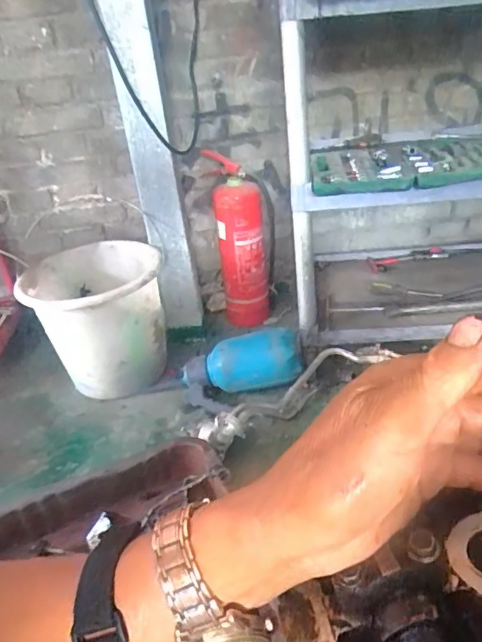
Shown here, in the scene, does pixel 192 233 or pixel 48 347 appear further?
pixel 192 233

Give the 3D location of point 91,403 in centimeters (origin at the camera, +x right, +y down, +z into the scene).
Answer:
(-36.5, 20.2, 119.0)

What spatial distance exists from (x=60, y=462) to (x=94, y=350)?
0.814 ft

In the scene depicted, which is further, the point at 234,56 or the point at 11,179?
the point at 11,179

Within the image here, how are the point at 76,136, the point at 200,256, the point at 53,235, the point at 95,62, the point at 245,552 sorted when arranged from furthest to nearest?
the point at 200,256 > the point at 53,235 > the point at 76,136 > the point at 95,62 > the point at 245,552

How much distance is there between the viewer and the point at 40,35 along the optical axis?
109.1 cm

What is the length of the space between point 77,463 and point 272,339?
506 mm

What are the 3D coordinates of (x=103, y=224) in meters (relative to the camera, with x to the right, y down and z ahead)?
(-0.379, -0.266, 1.361)

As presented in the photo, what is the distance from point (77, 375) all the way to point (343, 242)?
0.671 m

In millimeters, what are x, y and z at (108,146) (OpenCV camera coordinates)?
(-329, -432, 1226)

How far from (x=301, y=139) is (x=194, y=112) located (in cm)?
38.3

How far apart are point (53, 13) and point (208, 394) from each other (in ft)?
2.935

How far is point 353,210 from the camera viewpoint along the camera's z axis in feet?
3.068

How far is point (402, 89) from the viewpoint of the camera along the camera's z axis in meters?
1.329

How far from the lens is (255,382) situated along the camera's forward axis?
1.138 metres

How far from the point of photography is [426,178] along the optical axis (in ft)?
3.021

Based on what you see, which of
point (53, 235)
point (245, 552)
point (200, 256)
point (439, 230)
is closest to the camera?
point (245, 552)

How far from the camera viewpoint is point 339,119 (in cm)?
149.8

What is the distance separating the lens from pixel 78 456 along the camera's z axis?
1.047 m

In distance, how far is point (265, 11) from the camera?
3.669ft

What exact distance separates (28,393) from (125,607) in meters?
1.191

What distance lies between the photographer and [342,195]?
926mm

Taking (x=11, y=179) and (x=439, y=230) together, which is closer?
(x=439, y=230)
